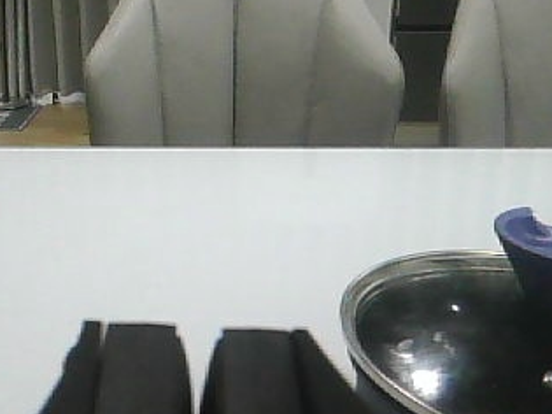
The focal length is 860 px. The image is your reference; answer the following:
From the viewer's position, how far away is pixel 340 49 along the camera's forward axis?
51.94 inches

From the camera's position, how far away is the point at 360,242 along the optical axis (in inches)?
27.13

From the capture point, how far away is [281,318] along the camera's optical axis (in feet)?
1.86

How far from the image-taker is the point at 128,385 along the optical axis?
0.10 meters

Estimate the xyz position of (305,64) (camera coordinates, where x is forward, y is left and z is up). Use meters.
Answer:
(1.354, -0.047, 0.225)

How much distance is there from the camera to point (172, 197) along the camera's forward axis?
2.523 ft

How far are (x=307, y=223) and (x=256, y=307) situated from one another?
0.16 meters

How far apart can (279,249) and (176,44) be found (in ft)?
2.45

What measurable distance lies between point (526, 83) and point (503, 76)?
46 millimetres

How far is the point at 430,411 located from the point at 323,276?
318mm

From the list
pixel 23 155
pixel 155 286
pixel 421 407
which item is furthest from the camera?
pixel 23 155

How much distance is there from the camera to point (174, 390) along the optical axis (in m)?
0.10

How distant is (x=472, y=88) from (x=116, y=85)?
1.707 feet

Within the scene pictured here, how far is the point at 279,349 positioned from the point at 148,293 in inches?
19.30

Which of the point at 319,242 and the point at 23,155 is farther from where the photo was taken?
the point at 23,155

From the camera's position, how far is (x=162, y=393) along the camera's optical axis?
100 millimetres

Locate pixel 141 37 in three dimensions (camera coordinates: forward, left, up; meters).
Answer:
(1.294, 0.206, 0.258)

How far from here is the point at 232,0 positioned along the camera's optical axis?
1371 mm

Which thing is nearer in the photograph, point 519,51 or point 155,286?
point 155,286

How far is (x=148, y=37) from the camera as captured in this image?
130.7 cm

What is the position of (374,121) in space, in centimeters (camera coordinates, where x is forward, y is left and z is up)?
(129.7, -14.6, 12.7)

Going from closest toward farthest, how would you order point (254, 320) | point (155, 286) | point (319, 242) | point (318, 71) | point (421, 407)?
point (421, 407) → point (254, 320) → point (155, 286) → point (319, 242) → point (318, 71)
